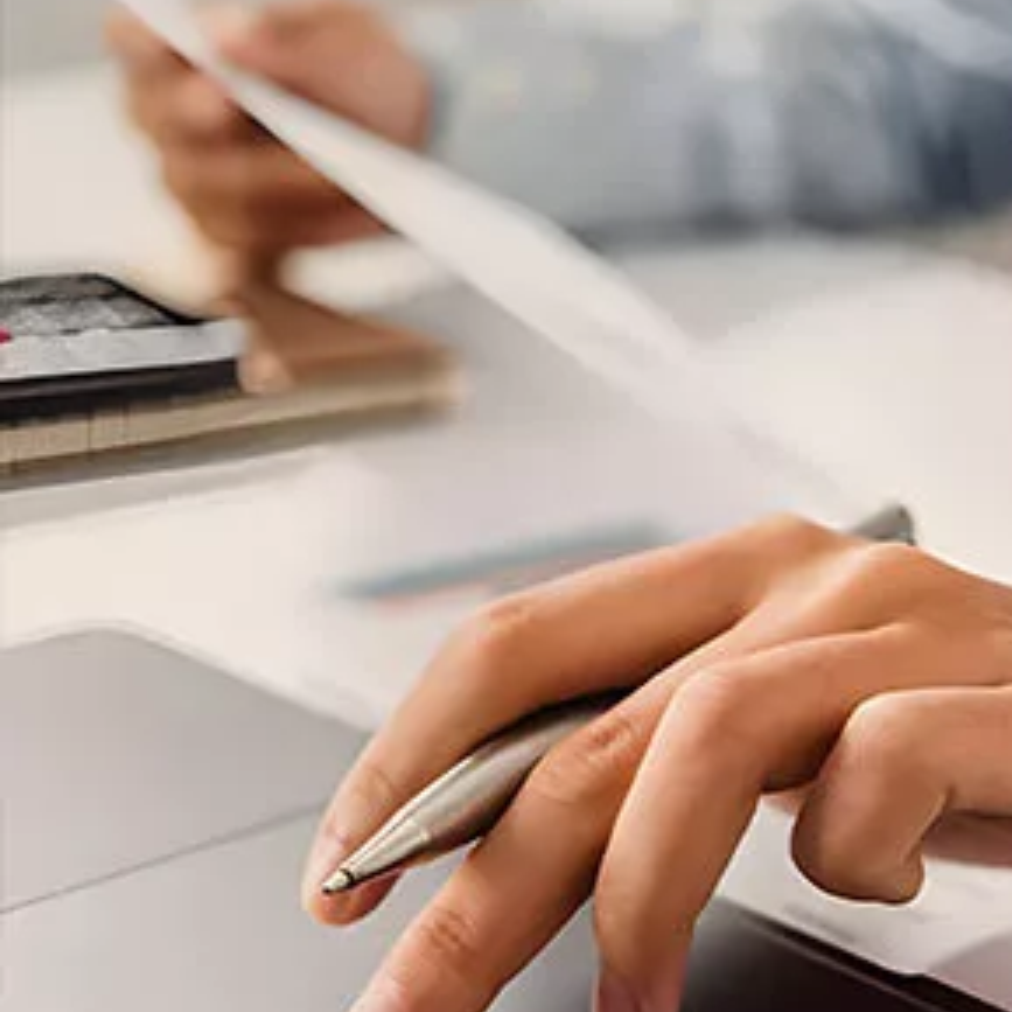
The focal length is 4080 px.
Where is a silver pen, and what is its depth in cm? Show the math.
Pixel: (506, 768)
Opposite edges: (323, 887), (905, 509)
Span in the image = √((905 - 323)² + (887 - 509)²) = 694 px
Physical span ≈ 12.2 cm
Distance = focal length · physical span / span in the image = 4080 · 12.2 / 694 = 71.7 cm
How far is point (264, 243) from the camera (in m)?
1.01
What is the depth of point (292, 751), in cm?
82.1
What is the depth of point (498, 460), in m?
1.00
